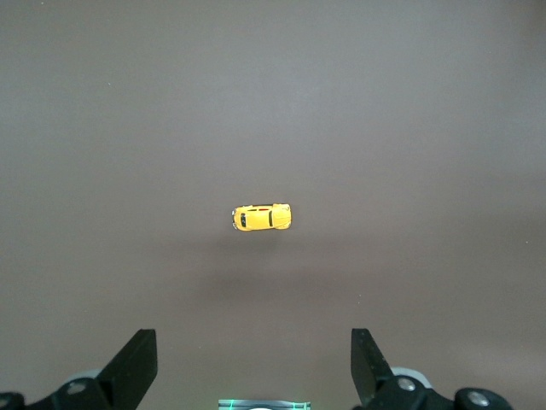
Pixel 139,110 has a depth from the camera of 59.8 cm.
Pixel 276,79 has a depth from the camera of 58.8 cm.
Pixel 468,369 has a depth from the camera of 67.7 cm.
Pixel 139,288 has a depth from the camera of 65.5 cm.
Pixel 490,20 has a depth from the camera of 56.9 cm.
